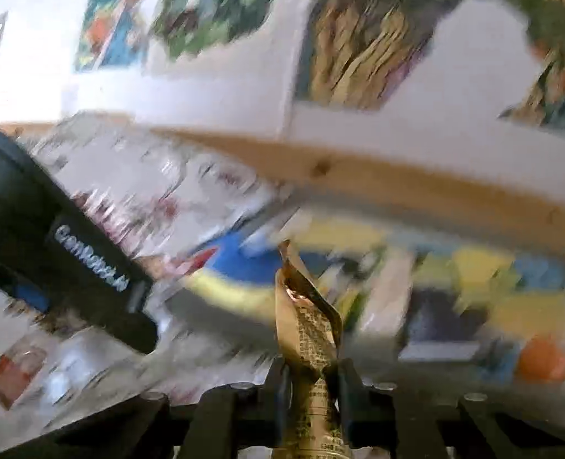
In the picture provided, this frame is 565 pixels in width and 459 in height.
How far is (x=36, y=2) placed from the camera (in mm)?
861

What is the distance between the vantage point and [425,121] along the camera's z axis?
50.9 cm

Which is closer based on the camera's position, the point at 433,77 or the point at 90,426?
the point at 90,426

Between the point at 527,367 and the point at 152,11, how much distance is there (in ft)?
2.585

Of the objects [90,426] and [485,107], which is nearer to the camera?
[90,426]

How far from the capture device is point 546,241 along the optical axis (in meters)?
0.399

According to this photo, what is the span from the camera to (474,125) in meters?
0.482

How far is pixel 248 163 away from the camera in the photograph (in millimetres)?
545

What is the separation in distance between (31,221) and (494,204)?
1.480 feet

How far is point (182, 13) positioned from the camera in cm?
64.8

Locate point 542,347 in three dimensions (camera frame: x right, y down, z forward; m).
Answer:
(0.163, 0.071, 0.216)

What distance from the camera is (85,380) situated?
0.924 ft

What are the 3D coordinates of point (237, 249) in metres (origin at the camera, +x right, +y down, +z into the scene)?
(-0.043, 0.019, 0.396)

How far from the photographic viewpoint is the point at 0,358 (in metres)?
0.260

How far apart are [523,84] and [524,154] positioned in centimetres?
9.2

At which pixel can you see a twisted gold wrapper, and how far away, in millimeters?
(310,331), 138 millimeters

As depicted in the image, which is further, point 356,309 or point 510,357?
point 356,309

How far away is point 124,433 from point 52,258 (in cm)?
4.7
